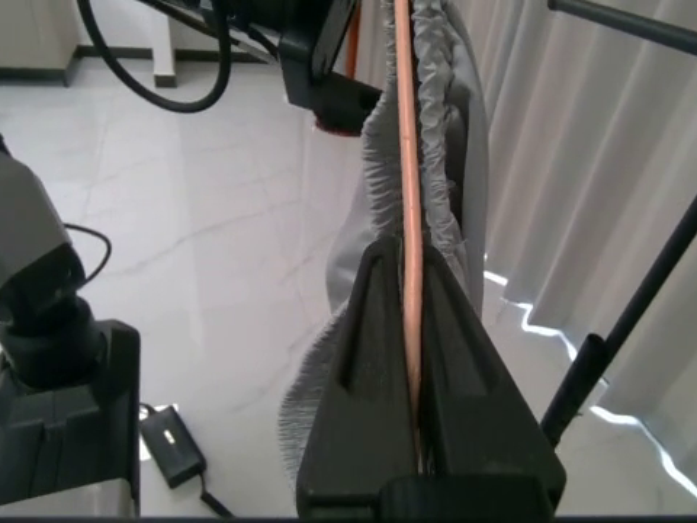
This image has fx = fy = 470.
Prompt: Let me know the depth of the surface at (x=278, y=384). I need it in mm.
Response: 1521 mm, roughly.

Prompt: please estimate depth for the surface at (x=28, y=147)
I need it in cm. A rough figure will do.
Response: Around 255 cm.

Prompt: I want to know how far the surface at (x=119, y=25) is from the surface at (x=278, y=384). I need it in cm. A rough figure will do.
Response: Close to 332 cm.

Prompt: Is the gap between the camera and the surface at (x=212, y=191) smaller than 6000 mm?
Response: yes

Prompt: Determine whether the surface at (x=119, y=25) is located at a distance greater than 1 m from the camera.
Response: yes

